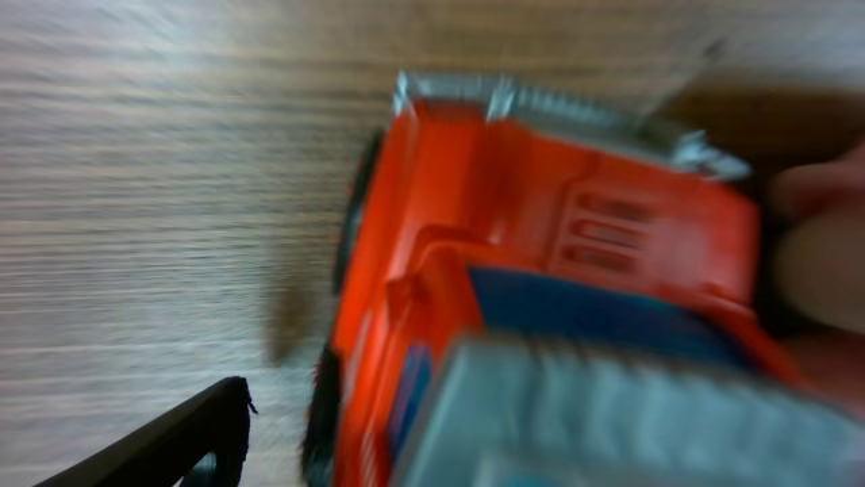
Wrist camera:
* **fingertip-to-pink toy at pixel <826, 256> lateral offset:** Right 72 mm.
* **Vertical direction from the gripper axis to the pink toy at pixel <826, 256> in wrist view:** Up.
